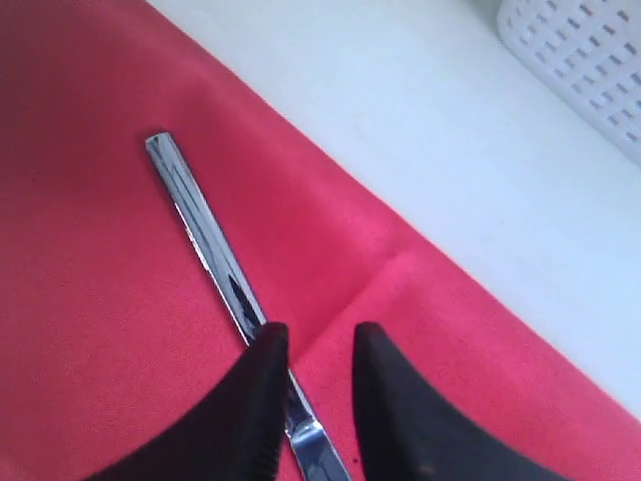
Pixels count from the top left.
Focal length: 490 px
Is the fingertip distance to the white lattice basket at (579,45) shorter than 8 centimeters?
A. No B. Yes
A. No
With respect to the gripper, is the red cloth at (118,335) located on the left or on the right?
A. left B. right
A. left
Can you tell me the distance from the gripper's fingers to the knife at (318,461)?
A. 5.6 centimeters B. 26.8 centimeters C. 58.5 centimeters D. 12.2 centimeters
A. 5.6 centimeters
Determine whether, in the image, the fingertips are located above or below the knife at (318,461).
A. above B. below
A. above
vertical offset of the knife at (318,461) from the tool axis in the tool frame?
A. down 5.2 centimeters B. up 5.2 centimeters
A. down 5.2 centimeters
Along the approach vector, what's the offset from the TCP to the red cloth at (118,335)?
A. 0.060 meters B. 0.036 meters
B. 0.036 meters
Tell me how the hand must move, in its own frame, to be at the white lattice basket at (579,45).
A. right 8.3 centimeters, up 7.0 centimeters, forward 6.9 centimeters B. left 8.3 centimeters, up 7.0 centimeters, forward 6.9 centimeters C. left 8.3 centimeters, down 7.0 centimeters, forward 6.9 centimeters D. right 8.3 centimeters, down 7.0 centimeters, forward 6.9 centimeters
A. right 8.3 centimeters, up 7.0 centimeters, forward 6.9 centimeters
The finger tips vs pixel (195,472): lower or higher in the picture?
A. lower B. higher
B. higher
